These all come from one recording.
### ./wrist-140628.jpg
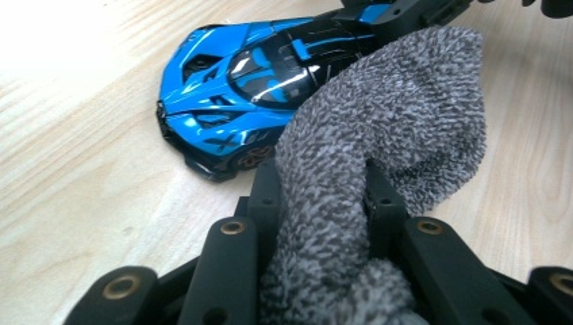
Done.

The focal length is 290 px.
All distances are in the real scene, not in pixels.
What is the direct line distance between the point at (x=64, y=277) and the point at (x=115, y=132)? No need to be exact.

62 mm

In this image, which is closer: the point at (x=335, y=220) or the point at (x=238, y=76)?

The point at (x=335, y=220)

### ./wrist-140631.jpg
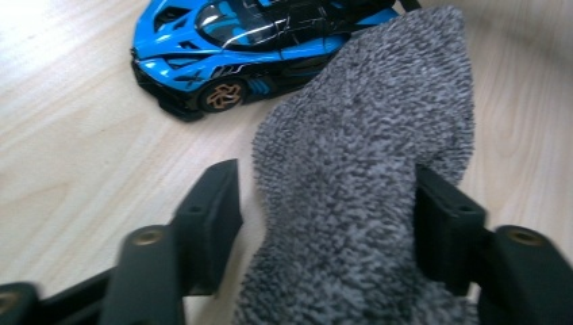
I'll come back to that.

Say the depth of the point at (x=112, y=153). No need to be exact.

126 mm

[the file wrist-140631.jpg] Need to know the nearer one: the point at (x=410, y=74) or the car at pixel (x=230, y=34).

The point at (x=410, y=74)

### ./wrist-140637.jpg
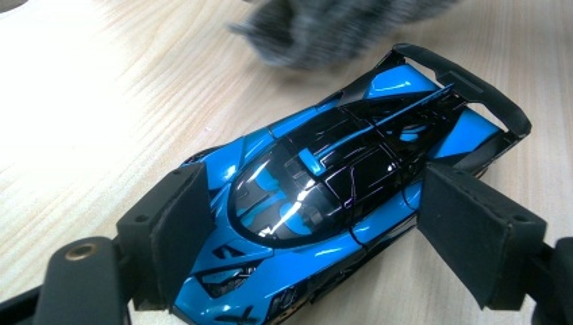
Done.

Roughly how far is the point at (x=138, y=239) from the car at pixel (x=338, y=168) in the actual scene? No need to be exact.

63 mm

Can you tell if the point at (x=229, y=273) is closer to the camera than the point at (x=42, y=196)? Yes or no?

Yes

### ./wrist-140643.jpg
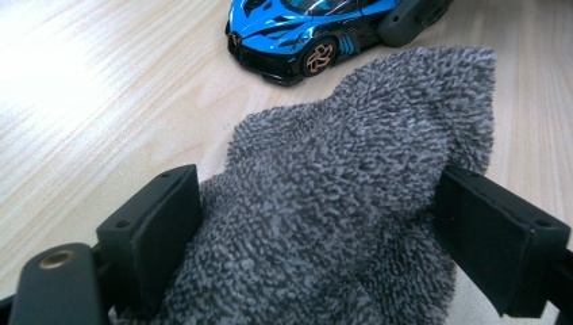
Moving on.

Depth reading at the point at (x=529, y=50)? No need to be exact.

180 mm

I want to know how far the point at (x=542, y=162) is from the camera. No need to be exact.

137 mm

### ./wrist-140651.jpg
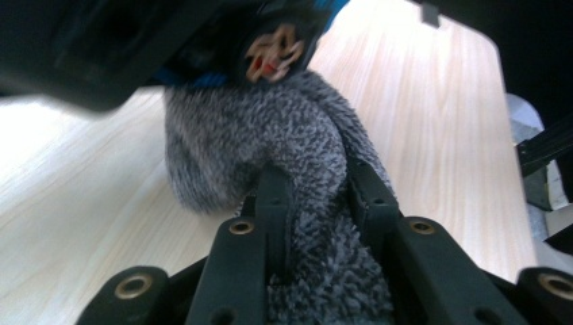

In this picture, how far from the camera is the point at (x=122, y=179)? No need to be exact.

147 mm

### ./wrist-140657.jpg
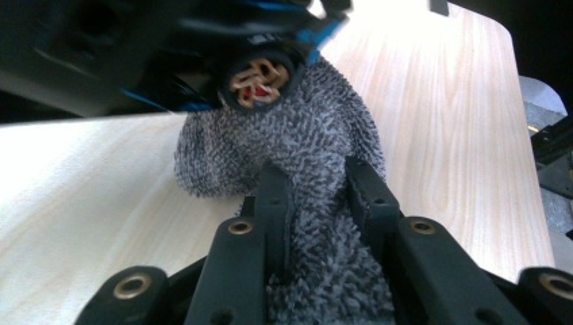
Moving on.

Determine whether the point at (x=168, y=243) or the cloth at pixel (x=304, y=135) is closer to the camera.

The cloth at pixel (x=304, y=135)

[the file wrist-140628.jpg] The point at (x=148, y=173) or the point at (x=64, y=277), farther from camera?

The point at (x=148, y=173)

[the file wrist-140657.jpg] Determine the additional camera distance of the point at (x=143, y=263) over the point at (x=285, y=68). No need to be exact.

55 mm

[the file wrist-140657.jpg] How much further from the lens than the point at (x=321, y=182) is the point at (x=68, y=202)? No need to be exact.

65 mm

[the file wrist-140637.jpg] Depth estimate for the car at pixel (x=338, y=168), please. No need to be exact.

99 mm

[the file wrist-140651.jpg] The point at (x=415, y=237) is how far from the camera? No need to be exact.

66 mm

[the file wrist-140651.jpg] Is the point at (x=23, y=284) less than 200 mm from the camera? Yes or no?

Yes

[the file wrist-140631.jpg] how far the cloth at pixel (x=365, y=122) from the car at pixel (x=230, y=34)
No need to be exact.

89 mm

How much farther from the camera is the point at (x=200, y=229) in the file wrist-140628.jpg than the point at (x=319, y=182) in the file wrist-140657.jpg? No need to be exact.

44 mm

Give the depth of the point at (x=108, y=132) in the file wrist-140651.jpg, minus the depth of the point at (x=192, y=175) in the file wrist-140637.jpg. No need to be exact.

77 mm

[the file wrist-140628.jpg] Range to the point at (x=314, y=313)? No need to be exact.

58 mm

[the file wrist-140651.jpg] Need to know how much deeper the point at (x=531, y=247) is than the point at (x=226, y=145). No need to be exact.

100 mm

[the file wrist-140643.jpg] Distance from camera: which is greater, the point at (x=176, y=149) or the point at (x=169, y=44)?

The point at (x=169, y=44)

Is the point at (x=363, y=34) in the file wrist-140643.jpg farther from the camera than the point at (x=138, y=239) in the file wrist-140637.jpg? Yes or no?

Yes

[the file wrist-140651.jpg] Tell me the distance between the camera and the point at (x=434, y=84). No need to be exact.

267 mm

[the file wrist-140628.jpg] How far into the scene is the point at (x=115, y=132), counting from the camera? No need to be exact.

132 mm

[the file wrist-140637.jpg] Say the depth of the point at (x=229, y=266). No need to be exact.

93 mm

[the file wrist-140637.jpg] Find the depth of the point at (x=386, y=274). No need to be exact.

112 mm

